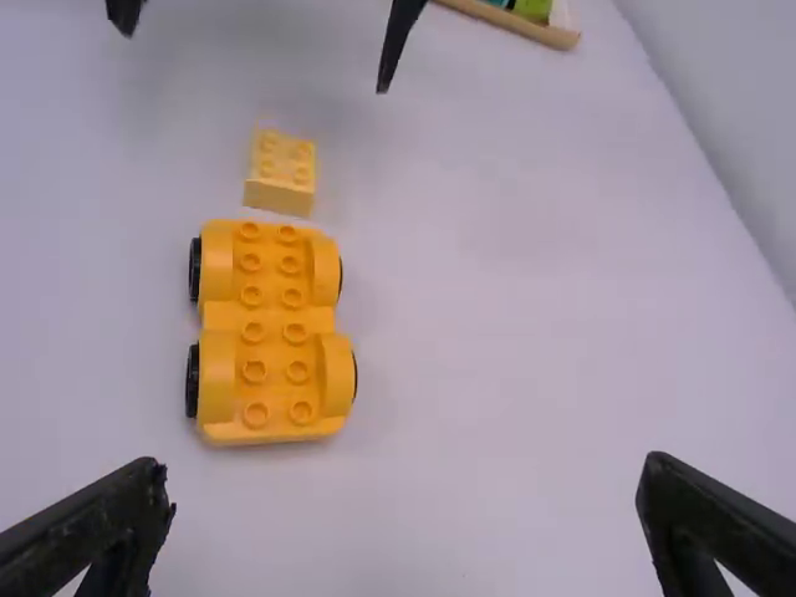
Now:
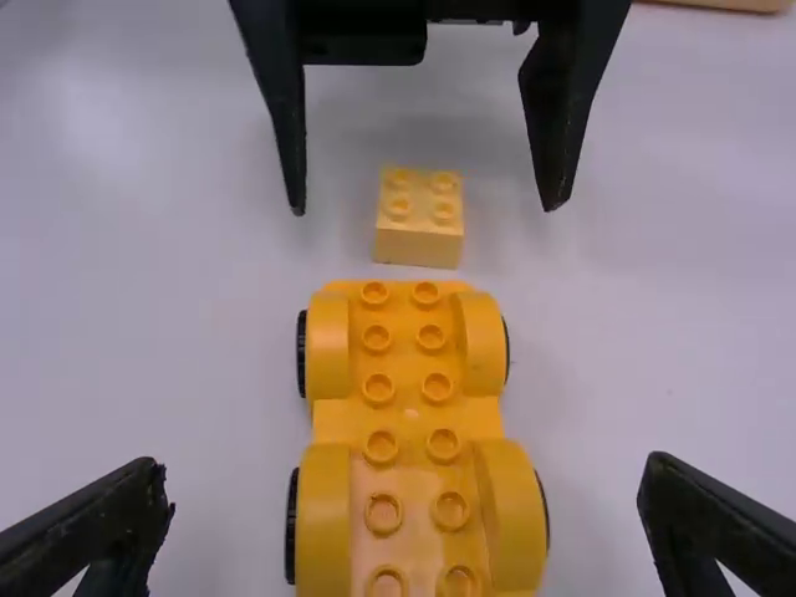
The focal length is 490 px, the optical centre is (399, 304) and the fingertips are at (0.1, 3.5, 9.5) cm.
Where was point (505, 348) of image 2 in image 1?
[339, 277]
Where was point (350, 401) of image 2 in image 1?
[231, 302]
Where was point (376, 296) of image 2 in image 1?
[251, 233]
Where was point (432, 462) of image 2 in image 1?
[287, 343]
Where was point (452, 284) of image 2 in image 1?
[306, 229]
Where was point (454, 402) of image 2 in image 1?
[304, 308]
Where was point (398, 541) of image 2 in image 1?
[263, 388]
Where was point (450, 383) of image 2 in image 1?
[302, 296]
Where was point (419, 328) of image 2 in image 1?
[282, 258]
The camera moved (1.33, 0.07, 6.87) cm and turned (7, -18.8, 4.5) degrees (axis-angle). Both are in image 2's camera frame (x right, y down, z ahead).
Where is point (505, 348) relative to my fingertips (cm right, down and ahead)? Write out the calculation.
Same point in image 1: (339, 277)
Lens distortion: small, but the parallax is too slight for a reliable depth
Depth by eye ≈ 13.7 cm
Right of the camera = (x − centre x) × depth ÷ focal length = (505 − 399) × 13.7 ÷ 490 = 3.0 cm
Down from the camera = (y − centre y) × depth ÷ focal length = (348 − 304) × 13.7 ÷ 490 = 1.2 cm
From the fingertips = (right, down, depth) − fingertips = (3.0, 1.2, 13.7) − (0.1, 3.5, 9.5) = (2.9, -2.3, 4.2) cm
If I closed now, would that point be between the fingertips? no
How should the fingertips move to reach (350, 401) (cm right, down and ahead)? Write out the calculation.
Same point in image 1: (231, 302)
Lens distortion: small
Without the rotation = (231, 302) rotated by (-7, 18.8, -4.5) degrees = (400, 368)
Parallax in x = 400 − 350 = 50 px
Pixels from centre = 400 − 399 = 1 px
Depth = (focal length × move right − pixels from centre × move ahead) ÷ parallax = (490 × 1.33 − 1 × 6.87) ÷ 50 = (651.7 − 6.87) ÷ 50 = 644.83 ÷ 50 = 12.9 cm
Right of the camera = (x − centre x) × depth ÷ focal length = (350 − 399) × 12.9 ÷ 490 = -1.3 cm
Down from the camera = (y − centre y) × depth ÷ focal length = (401 − 304) × 12.9 ÷ 490 = 2.6 cm
From the fingertips = (right, down, depth) − fingertips = (-1.3, 2.6, 12.9) − (0.1, 3.5, 9.5) = (-1.4, -0.9, 3.4) cm
If I closed now, would that point be between the fingertips? no
